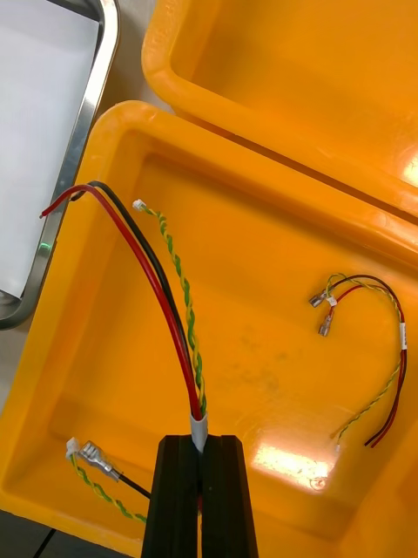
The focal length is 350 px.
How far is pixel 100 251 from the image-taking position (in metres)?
0.25

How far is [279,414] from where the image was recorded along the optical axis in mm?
302

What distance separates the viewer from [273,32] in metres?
0.23

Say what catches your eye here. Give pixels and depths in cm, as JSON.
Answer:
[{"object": "yellow bin", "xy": [261, 218], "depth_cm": 26.4}]

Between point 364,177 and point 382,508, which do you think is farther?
point 382,508

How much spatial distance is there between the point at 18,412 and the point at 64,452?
3.80 inches

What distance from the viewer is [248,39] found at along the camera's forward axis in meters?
0.24

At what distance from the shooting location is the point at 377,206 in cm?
20.1

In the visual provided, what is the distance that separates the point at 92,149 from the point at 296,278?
17.5 centimetres

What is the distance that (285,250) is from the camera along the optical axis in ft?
0.88

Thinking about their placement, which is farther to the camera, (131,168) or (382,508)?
(382,508)

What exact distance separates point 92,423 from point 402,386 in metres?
0.28

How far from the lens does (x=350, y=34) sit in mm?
234

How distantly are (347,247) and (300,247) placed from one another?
3.7 cm

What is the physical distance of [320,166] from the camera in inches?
7.63

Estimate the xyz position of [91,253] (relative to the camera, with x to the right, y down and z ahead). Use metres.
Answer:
(-0.072, -0.017, 0.226)

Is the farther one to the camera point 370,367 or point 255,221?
point 370,367

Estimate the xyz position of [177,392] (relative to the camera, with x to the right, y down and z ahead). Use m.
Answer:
(-0.021, 0.100, 0.301)
